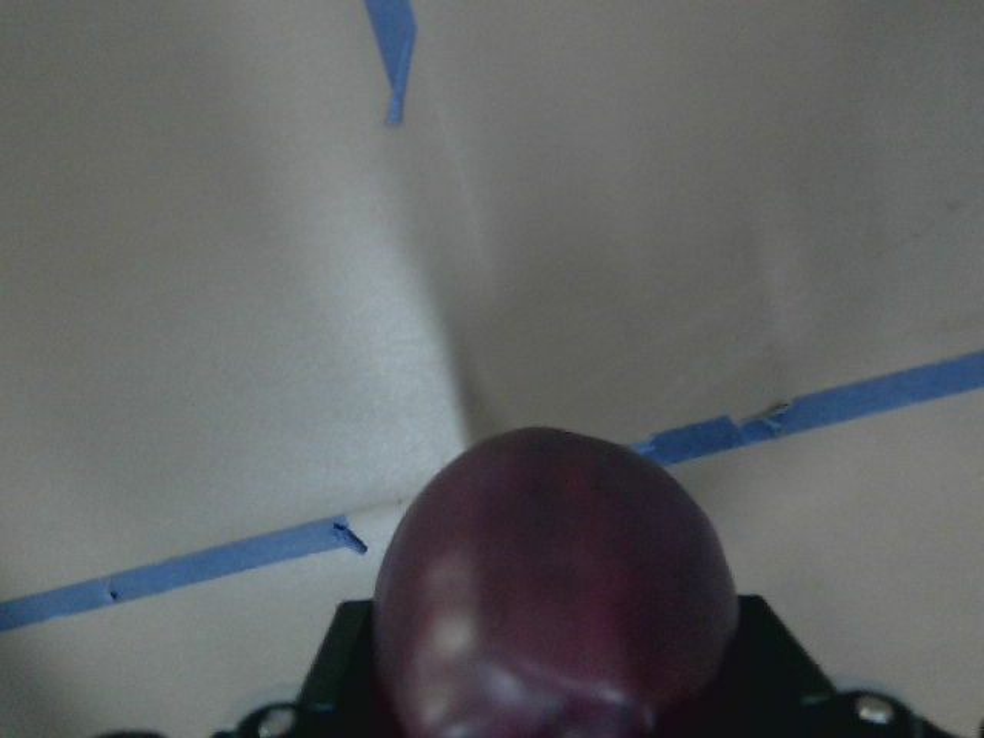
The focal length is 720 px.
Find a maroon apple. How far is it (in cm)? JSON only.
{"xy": [555, 588], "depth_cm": 12.2}
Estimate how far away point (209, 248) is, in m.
0.183
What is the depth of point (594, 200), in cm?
17.2
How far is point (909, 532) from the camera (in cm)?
19.3
